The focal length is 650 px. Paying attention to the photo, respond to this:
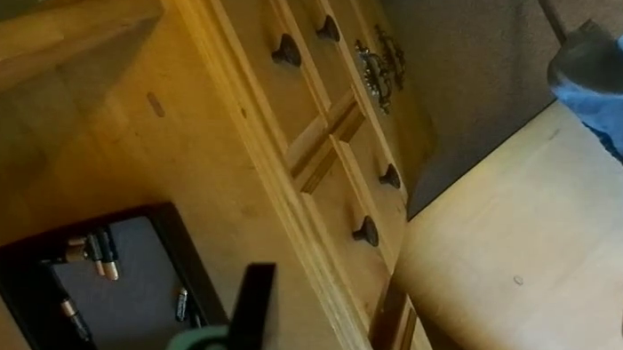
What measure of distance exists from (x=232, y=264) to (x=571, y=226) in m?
0.477

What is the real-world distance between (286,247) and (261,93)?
0.126 metres

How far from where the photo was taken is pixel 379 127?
0.826 metres

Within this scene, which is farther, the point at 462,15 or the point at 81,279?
the point at 462,15

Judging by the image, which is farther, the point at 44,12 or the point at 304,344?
the point at 304,344

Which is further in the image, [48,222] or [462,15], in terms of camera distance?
[462,15]

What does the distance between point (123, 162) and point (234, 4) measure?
157 millimetres

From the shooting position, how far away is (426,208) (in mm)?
845

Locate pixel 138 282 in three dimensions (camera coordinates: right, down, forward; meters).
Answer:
(-0.152, 0.094, 0.574)

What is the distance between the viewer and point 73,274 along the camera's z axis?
59.0 cm

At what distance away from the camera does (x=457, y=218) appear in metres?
0.839

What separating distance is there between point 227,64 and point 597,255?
0.569 m

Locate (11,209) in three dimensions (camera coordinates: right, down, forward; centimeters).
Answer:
(-26.4, 3.1, 58.5)

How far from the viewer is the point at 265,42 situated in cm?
58.0

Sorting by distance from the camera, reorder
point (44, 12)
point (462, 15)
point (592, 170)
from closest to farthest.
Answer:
point (44, 12)
point (592, 170)
point (462, 15)

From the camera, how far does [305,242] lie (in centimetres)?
52.0

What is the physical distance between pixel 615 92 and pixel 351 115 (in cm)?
33.7

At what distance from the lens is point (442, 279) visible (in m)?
0.874

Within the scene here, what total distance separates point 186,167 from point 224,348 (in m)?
0.418

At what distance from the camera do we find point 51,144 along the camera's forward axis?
55.0cm

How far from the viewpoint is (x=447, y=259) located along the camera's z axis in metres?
0.861

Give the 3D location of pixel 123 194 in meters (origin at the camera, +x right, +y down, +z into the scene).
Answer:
(-0.155, 0.017, 0.547)

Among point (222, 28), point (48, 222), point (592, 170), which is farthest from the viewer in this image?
point (592, 170)
